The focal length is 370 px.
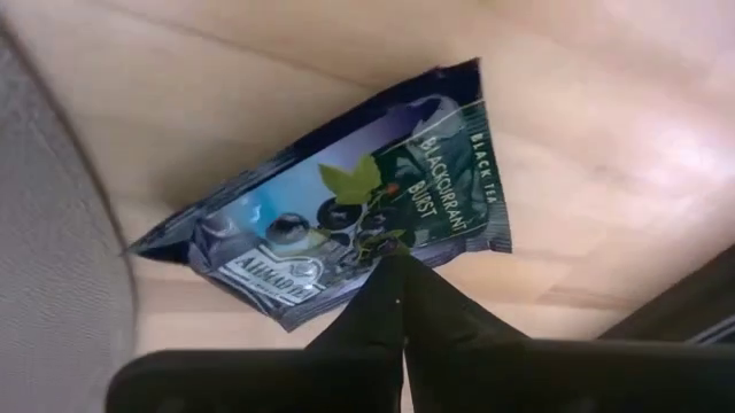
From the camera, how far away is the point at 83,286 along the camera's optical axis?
8.6 cm

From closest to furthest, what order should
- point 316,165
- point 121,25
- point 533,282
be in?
point 121,25 < point 316,165 < point 533,282

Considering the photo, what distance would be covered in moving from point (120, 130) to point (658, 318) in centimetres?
21.4

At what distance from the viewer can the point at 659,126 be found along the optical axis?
8.9cm

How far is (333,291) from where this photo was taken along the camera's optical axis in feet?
0.34

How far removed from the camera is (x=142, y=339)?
0.349 ft

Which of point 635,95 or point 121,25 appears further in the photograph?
point 635,95

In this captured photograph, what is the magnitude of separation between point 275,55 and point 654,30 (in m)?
0.07

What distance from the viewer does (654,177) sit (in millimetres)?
101

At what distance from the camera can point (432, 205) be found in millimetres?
88

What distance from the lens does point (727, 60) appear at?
7.9 centimetres

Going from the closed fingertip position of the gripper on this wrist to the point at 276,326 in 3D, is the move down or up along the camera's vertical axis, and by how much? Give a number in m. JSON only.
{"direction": "down", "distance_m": 0.018}

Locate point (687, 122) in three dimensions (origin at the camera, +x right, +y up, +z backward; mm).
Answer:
(78, 21, -89)

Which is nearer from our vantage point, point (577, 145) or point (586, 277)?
point (577, 145)

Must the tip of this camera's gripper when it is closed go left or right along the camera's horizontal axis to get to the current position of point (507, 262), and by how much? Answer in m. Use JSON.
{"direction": "right", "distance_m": 0.034}

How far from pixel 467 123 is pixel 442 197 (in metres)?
0.02

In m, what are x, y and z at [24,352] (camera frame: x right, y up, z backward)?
(-0.091, -0.039, -0.099)

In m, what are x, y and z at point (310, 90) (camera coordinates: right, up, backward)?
(-0.010, 0.021, -0.066)

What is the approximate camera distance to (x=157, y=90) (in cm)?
6.1

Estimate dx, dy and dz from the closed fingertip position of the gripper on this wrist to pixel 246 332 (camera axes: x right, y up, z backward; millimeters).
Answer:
(-47, -20, -6)

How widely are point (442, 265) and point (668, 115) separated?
0.07m

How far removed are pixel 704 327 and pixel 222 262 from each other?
0.638 ft

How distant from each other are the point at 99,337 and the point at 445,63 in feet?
0.37

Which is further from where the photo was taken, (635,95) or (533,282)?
(533,282)

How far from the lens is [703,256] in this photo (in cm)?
13.9

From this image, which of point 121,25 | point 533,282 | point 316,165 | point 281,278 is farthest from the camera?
point 533,282

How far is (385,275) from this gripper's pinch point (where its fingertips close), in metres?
0.02
